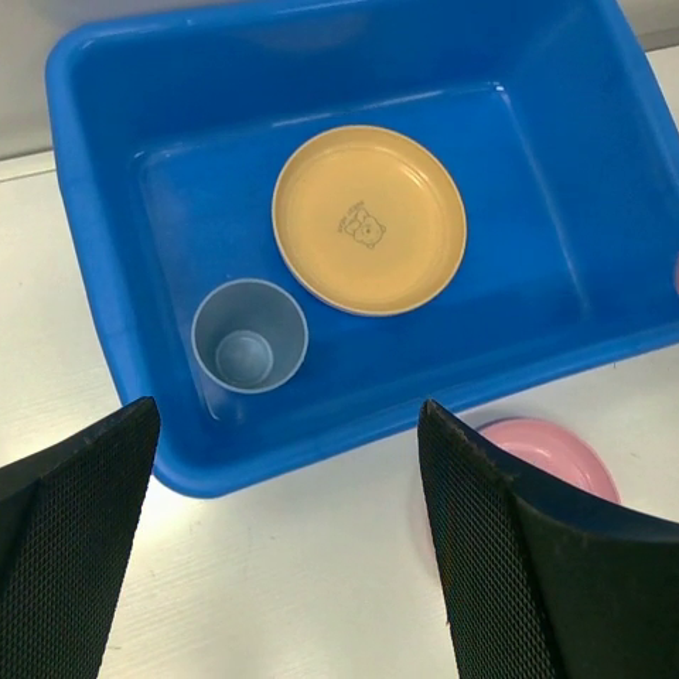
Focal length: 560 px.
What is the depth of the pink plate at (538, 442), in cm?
57.8
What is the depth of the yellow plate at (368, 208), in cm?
57.5
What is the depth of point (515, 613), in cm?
8.0
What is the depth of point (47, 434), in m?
0.507
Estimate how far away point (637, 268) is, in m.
0.540
